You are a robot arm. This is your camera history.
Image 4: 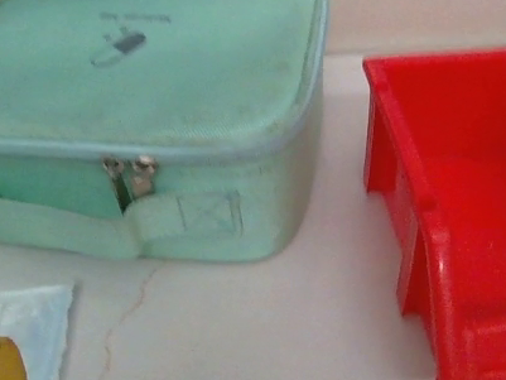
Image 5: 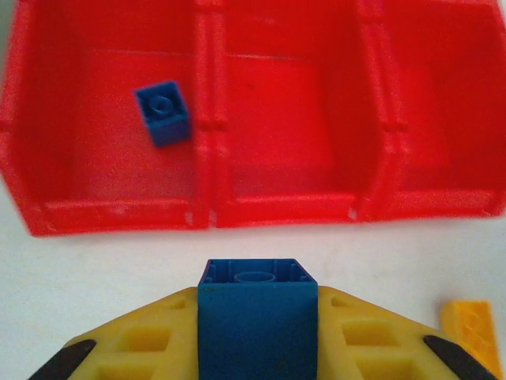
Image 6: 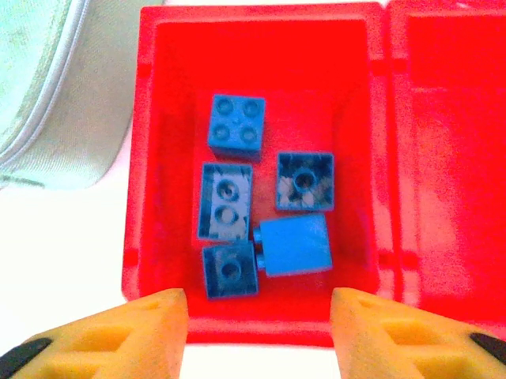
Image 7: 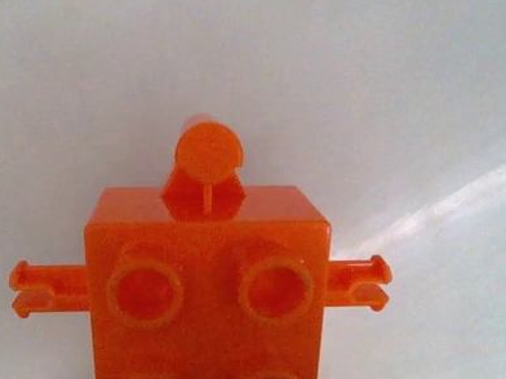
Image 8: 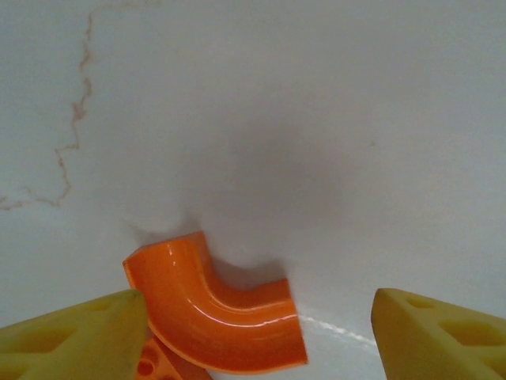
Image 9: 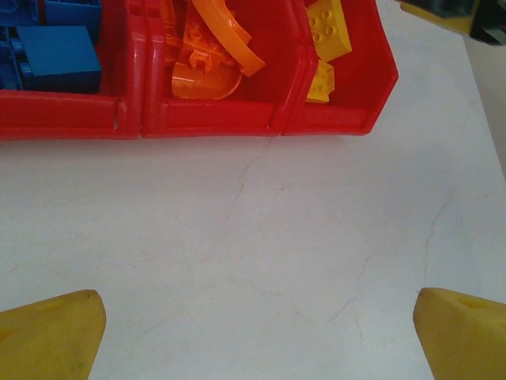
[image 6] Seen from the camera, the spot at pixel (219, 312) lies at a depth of 172 millimeters.
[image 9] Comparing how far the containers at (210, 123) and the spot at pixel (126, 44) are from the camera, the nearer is the spot at pixel (126, 44).
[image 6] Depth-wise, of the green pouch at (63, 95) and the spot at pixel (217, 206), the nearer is the green pouch at (63, 95).
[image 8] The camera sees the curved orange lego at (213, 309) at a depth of 131 millimeters.
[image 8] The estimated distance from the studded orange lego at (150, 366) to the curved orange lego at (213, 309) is 36 millimeters.
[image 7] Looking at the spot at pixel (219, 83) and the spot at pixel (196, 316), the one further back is the spot at pixel (219, 83).
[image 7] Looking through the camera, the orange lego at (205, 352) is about 67 millimeters away.
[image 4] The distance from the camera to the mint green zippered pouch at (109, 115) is 259 millimeters.
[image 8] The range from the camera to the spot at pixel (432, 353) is 63 millimeters.
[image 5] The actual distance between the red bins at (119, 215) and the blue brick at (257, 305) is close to 161 millimeters.
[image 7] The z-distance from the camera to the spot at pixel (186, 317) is 65 millimeters.
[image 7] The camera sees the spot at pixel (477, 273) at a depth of 132 millimeters.
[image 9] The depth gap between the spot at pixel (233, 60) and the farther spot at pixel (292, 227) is 39 millimeters.
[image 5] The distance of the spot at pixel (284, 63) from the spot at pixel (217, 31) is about 107 millimeters.
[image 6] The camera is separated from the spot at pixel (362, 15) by 147 millimeters.
